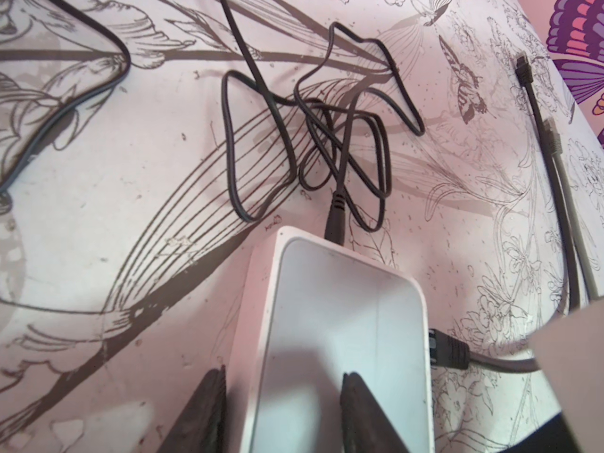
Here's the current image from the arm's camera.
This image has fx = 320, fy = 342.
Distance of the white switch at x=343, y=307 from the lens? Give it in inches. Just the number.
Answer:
4.2
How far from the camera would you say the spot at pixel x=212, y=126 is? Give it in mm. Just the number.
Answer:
129
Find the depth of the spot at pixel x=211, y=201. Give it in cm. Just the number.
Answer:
11.9
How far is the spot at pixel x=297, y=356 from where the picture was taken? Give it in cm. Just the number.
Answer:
9.2
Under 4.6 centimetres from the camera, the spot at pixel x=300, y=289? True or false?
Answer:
False
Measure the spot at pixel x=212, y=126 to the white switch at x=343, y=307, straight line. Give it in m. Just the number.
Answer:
0.085
